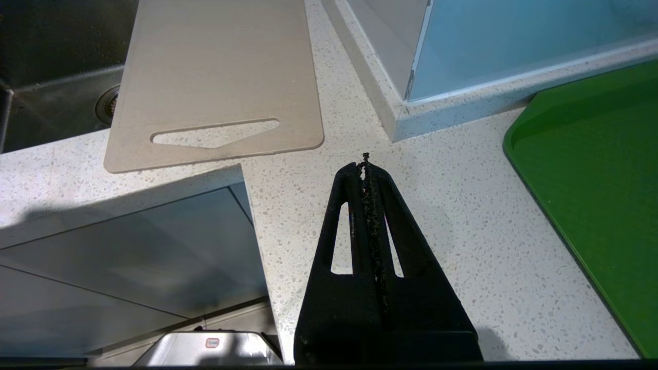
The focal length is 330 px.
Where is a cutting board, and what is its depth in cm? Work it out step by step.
Position in the image: (220, 72)
Edges: (120, 87), (312, 63)
Span in pixels = sqrt((312 - 120)^2 + (87 - 63)^2) = 193 px
Actual span ≈ 23.8 cm
Depth = focal length * actual span / span in pixels = 330 * 23.8 / 193 = 40.7 cm
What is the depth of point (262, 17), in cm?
44.6
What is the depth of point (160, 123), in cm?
37.4
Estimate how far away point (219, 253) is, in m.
0.547
